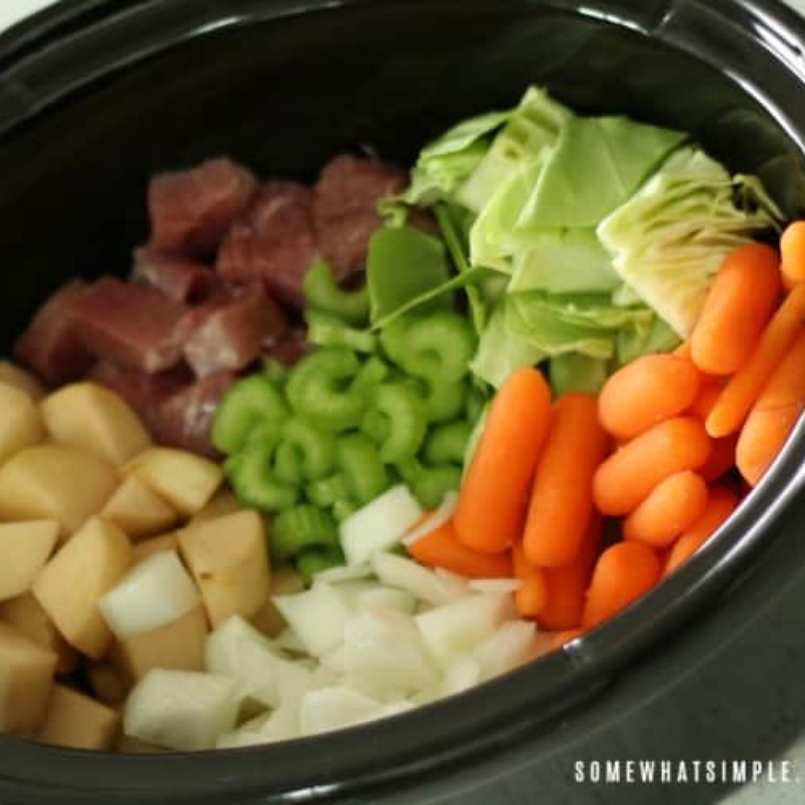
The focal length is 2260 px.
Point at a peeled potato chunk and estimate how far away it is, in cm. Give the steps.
Location: (84, 583)
Opposite edges: (70, 643), (100, 517)
Size in the image = sqrt((100 - 70)^2 + (643 - 517)^2) = 130 px
True size ≈ 3.5 cm
Distance = focal length * true size / size in the image = 2260 * 3.5 / 130 = 60.8 cm
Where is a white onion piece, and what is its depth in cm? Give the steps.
Location: (181, 709)
Opposite edges: (124, 712), (235, 705)
Size in the image = sqrt((235 - 124)^2 + (712 - 705)^2) = 111 px
True size ≈ 2.9 cm
Distance = focal length * true size / size in the image = 2260 * 2.9 / 111 = 59.0 cm
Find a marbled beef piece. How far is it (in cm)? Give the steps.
Location: (272, 242)
Opposite edges: (261, 280), (290, 182)
Size in the image = sqrt((290 - 261)^2 + (280 - 182)^2) = 102 px
True size ≈ 3.1 cm
Distance = focal length * true size / size in the image = 2260 * 3.1 / 102 = 68.7 cm
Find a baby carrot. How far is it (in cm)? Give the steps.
Location: (504, 464)
Opposite edges: (477, 549), (533, 369)
Size in the image = sqrt((533 - 477)^2 + (549 - 369)^2) = 189 px
True size ≈ 5.0 cm
Distance = focal length * true size / size in the image = 2260 * 5.0 / 189 = 59.8 cm
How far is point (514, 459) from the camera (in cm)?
59.0
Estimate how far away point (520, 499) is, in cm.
59.4
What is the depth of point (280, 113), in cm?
68.9
